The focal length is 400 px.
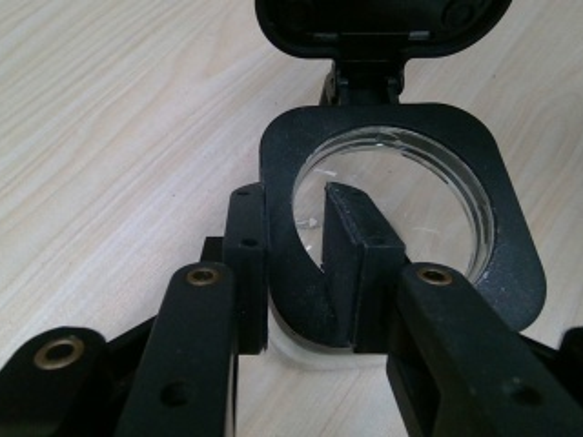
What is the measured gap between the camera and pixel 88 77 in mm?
228

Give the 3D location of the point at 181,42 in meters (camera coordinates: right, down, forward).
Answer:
(-0.070, -0.111, 0.245)

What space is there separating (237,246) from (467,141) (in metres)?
0.074

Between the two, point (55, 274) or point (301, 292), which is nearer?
point (301, 292)

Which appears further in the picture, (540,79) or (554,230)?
(540,79)

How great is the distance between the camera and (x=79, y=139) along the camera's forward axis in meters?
0.209

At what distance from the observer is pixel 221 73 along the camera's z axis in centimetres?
23.7

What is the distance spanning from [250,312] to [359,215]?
0.033 meters

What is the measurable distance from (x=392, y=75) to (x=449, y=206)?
9.4 centimetres

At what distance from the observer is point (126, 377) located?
0.214ft

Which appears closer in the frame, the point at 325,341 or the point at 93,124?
the point at 325,341

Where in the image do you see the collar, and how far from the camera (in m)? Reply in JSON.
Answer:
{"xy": [458, 135], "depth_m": 0.113}

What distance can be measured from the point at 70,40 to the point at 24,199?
11.2 cm

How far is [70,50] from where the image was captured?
9.26 inches

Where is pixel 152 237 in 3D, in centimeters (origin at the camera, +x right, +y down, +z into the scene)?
(-6.8, 0.9, 19.0)

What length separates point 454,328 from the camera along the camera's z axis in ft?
0.202

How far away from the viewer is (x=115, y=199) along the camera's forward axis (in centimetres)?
19.7

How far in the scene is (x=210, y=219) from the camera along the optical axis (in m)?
0.197
